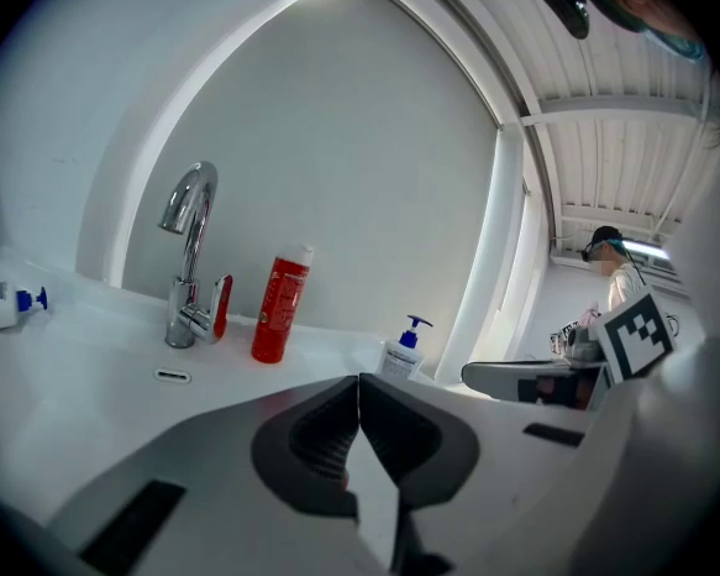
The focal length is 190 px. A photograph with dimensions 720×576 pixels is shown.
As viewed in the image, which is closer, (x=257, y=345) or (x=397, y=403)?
(x=397, y=403)

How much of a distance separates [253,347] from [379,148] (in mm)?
691

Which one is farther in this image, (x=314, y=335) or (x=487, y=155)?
(x=487, y=155)

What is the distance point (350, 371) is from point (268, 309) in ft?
0.734

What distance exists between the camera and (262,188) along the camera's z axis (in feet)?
1.328

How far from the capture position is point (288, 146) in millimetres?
407

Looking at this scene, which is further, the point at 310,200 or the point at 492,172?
the point at 492,172

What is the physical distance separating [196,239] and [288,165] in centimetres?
34.2

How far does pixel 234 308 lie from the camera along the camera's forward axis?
430mm

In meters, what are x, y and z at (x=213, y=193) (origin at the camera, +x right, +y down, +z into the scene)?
(-0.182, -0.117, 0.179)

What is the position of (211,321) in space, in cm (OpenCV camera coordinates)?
(-19.9, 4.7, 20.9)

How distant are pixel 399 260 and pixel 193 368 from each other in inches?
27.11

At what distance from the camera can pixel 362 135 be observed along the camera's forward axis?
0.507 metres

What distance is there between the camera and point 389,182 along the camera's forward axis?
607 mm

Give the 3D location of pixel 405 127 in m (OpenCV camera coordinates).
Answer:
(0.182, -0.628, 0.583)

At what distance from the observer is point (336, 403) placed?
0.259ft

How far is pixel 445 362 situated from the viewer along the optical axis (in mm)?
1144

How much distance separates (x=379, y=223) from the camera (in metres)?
0.626

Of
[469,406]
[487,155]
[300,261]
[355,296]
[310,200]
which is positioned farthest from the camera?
[487,155]

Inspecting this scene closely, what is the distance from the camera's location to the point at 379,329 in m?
0.748

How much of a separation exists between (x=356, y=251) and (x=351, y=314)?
0.219 meters

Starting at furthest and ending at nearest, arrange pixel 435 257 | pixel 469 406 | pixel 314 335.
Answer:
pixel 435 257 → pixel 314 335 → pixel 469 406

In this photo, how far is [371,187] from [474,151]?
88.5cm
